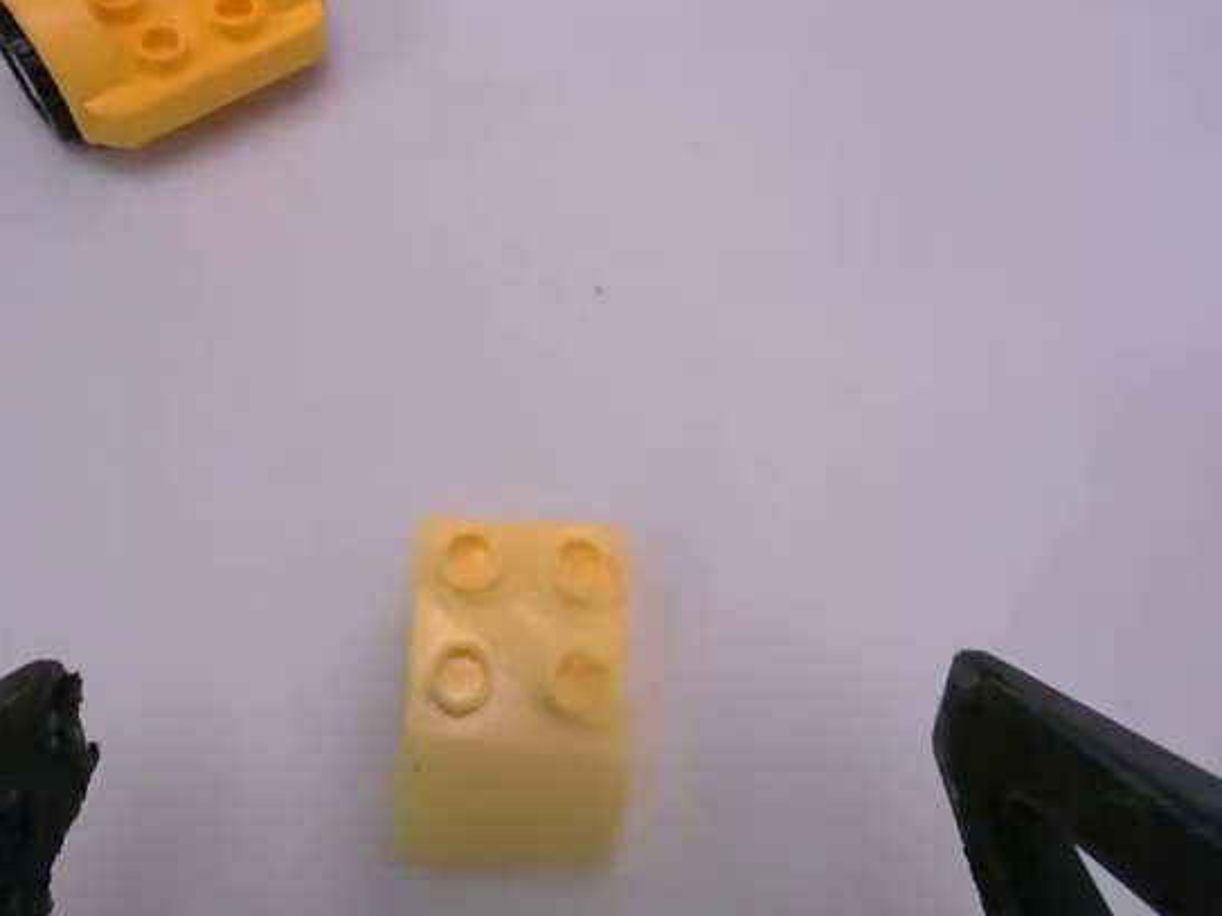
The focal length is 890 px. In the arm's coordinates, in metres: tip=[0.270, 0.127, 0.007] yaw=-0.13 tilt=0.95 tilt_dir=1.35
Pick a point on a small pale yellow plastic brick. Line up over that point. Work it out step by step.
Small pale yellow plastic brick: pixel (520, 689)
Spot straight below the gripper: (488, 738)
Gap right in the image ≈ 0.005 m
Gap up in the image ≈ 0.007 m
Image right, in the arm's axes = (cos(yaw), sin(yaw)) = (cos(-0.13), sin(-0.13)) = (0.992, -0.130)
Image up, in the arm's axes = (-sin(yaw), cos(yaw)) = (0.130, 0.992)
Move = gap right × image right + gap up × image up = 0.005 × (0.992, -0.130) + 0.007 × (0.130, 0.992) = (0.006, 0.006) m
Target = tip + move = (0.270, 0.127) + (0.006, 0.006) = (0.276, 0.133) m
Distance to move = √(0.006² + 0.006²) = 0.008 m
Lined up before moving (within 0.02 m)? 0.008 < 0.02, so yes
